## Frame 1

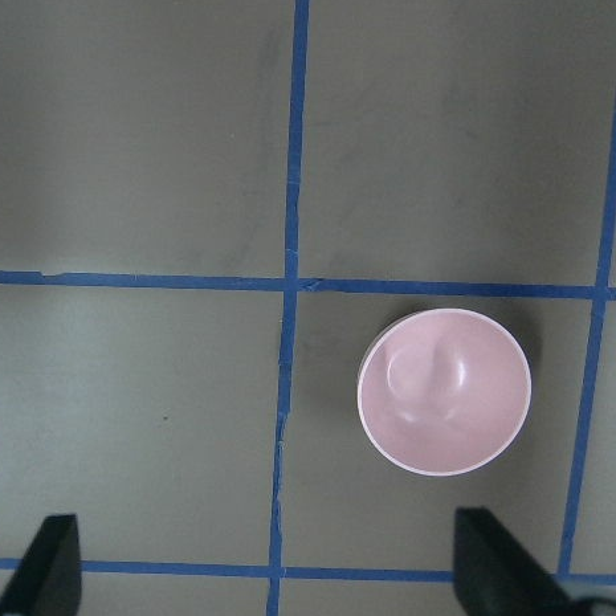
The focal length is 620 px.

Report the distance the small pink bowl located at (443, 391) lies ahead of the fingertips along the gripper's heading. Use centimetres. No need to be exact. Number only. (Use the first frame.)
31
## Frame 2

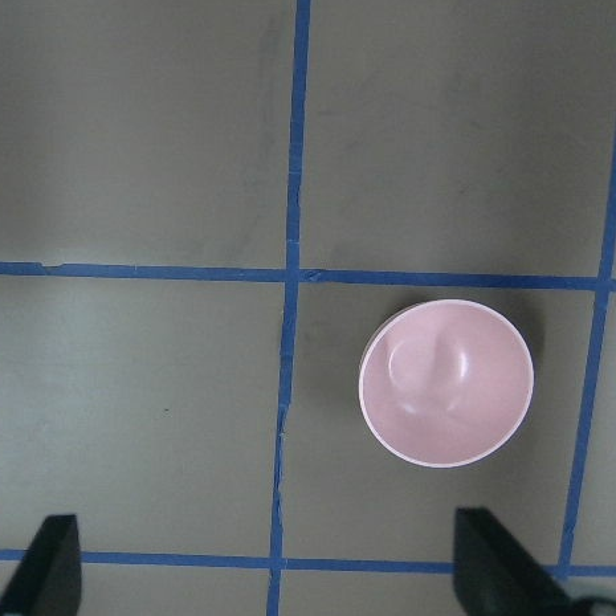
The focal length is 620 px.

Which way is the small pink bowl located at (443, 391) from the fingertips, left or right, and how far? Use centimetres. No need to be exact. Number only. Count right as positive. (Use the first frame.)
+16
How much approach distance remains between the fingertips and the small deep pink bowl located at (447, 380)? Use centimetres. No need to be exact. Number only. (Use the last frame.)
31
